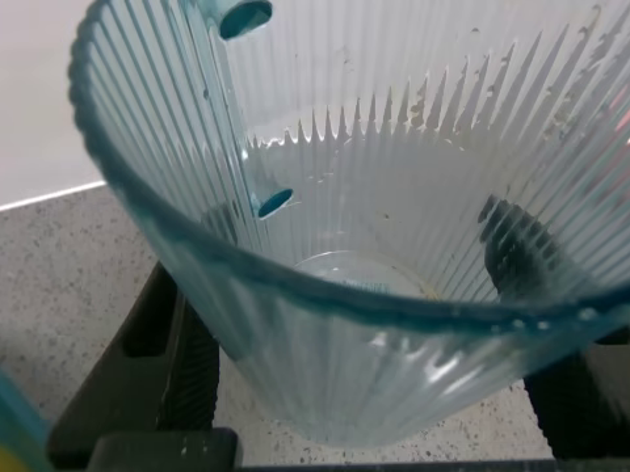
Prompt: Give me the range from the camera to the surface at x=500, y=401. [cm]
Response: It's about 27.5 centimetres away.

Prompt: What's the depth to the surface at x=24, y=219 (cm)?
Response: About 32.7 centimetres.

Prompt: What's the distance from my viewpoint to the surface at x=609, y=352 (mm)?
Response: Looks like 75 millimetres.

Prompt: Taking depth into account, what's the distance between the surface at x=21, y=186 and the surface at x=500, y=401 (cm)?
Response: About 37.6 centimetres apart.

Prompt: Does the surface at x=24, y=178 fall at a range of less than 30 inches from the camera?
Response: Yes.

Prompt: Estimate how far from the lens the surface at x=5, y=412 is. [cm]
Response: Looks like 18.5 centimetres.

